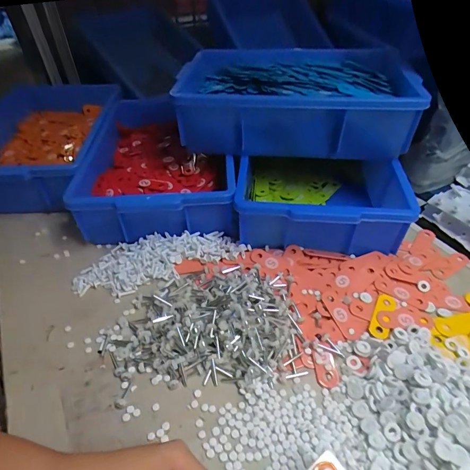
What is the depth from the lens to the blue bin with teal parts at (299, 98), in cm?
57.2
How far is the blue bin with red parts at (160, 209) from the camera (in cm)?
59.5
